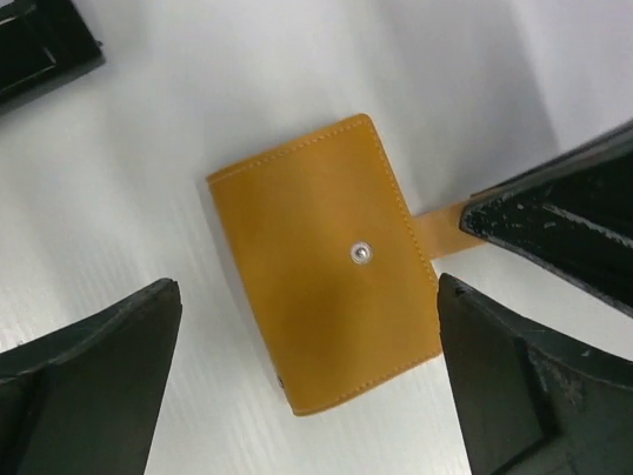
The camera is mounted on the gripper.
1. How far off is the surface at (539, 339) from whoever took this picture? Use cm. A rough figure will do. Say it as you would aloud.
Nine centimetres
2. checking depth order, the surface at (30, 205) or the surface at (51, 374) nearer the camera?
The surface at (51, 374)
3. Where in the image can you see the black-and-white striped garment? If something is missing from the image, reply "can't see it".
can't see it
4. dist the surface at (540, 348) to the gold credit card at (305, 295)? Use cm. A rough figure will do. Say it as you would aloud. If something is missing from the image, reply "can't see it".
can't see it
